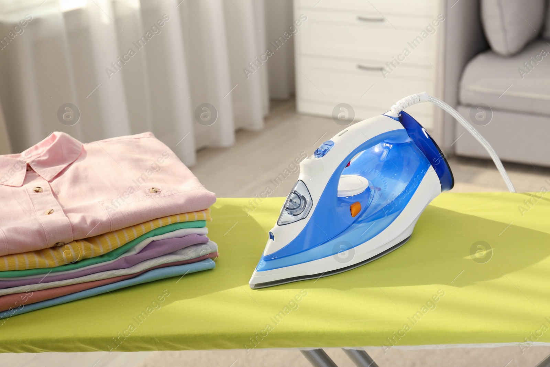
The blue and white iron seen at <359, 196> is roughly 0.143 metres across.
The physical length of the blue and white iron seen at <359, 196> comes to roughly 0.303 metres.
The distance between the camera and the metal soleplate seen at <328, 272> comes out to 0.918 metres.
